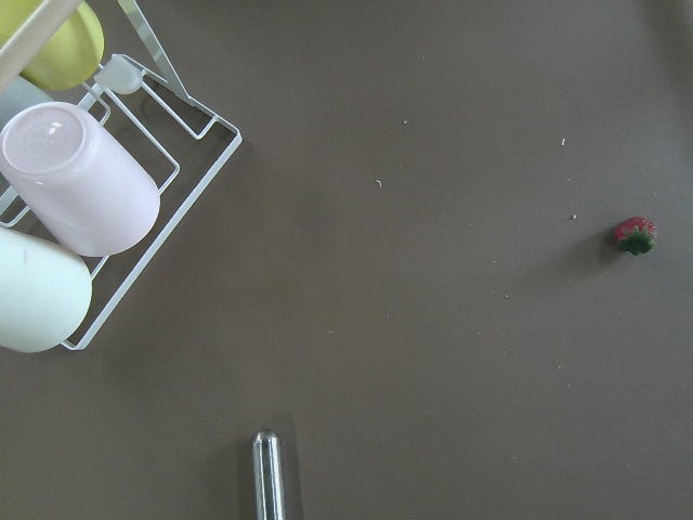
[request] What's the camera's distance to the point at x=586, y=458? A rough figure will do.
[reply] The point at x=586, y=458 sits about 42 centimetres away.
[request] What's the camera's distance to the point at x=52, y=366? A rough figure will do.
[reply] The point at x=52, y=366 sits about 41 centimetres away.
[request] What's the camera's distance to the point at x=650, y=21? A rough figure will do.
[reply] The point at x=650, y=21 sits about 49 centimetres away.
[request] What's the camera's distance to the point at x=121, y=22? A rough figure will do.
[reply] The point at x=121, y=22 sits about 46 centimetres away.
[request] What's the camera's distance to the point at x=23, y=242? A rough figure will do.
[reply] The point at x=23, y=242 sits about 29 centimetres away.
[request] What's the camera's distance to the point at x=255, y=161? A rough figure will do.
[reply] The point at x=255, y=161 sits about 45 centimetres away.
